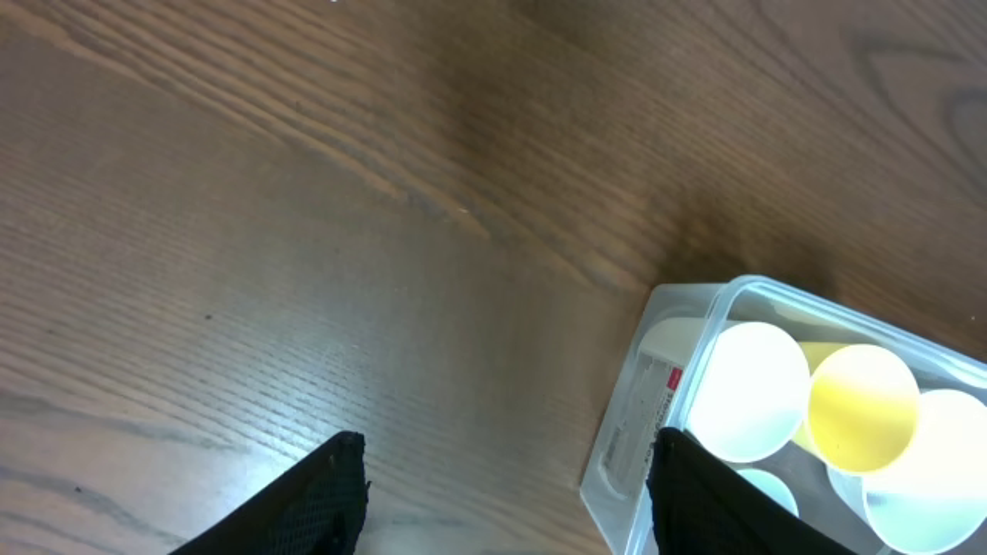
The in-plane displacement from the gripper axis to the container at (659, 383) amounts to 4 inches to the right and 4 inches down.
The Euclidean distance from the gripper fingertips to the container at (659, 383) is 9 inches.
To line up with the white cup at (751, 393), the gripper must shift right.
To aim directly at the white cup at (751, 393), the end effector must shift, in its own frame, down.
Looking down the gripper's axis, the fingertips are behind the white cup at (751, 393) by 6 inches.
